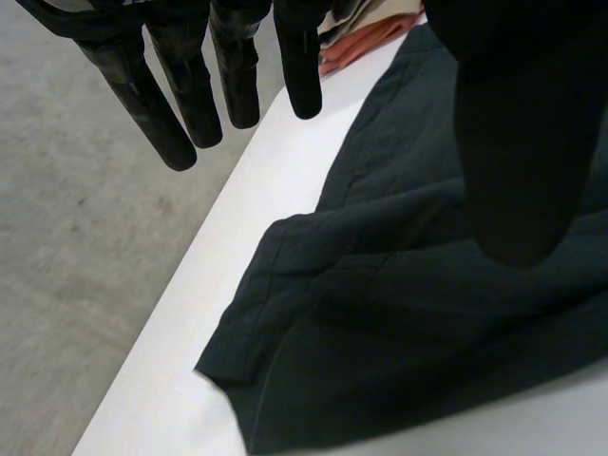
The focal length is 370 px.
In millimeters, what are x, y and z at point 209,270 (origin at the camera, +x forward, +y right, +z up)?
(521, -133, -55)

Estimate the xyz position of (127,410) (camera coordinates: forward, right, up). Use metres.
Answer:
(0.435, -0.208, -0.211)

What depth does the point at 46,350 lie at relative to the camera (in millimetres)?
456

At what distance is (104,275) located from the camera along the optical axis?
52.4 centimetres

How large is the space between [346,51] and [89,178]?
43.3 cm

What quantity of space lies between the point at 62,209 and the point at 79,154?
8.8 cm

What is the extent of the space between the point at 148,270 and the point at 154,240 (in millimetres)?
48

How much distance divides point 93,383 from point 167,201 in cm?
28.6

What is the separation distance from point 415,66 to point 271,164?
27.6 cm

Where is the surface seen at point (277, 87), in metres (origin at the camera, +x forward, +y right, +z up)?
(0.884, -0.064, 0.341)

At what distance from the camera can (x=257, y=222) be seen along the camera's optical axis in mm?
504

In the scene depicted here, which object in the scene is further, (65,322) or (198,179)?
(198,179)

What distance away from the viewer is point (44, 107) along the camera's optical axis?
1.708 feet

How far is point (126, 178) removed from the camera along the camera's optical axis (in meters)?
0.579

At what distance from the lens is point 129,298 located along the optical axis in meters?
0.540

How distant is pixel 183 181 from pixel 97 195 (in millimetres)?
145

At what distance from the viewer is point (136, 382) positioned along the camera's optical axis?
0.463 meters

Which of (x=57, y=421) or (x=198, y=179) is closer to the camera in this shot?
(x=57, y=421)

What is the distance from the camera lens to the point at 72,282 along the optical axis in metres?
0.494

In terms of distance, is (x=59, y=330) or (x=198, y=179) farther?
(x=198, y=179)

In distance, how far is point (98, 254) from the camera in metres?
0.525
